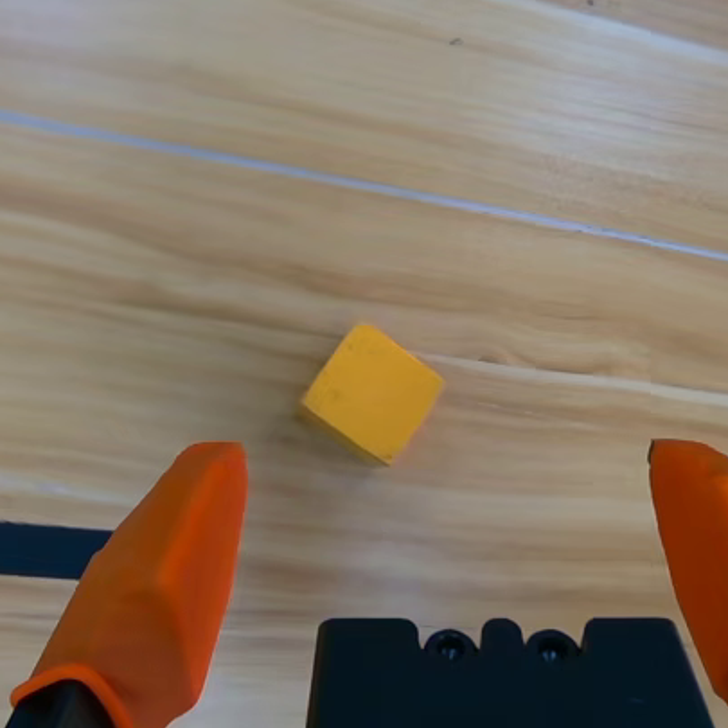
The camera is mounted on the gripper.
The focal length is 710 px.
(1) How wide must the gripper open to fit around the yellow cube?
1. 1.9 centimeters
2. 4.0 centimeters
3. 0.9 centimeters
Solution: 2. 4.0 centimeters
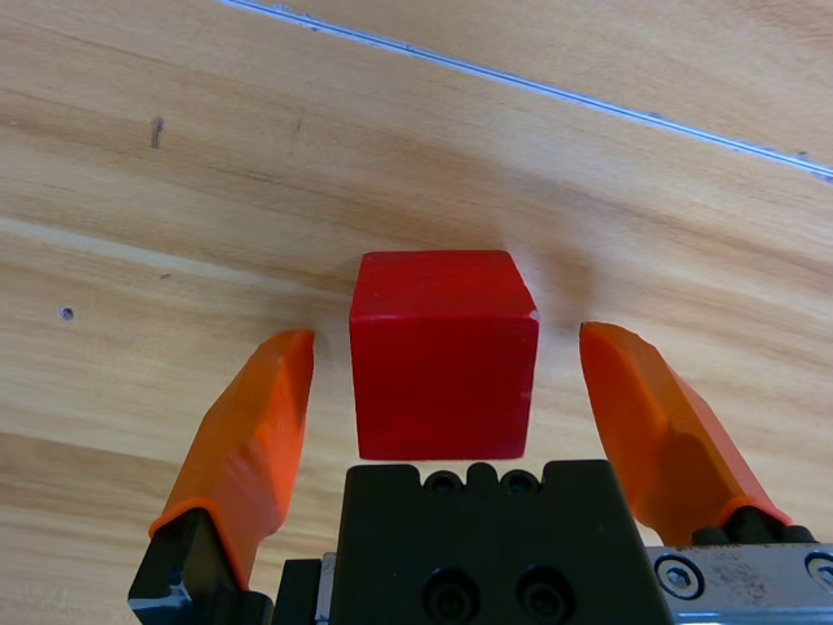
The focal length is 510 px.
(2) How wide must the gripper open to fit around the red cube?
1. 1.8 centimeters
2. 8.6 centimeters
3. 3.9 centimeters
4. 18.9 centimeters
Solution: 3. 3.9 centimeters
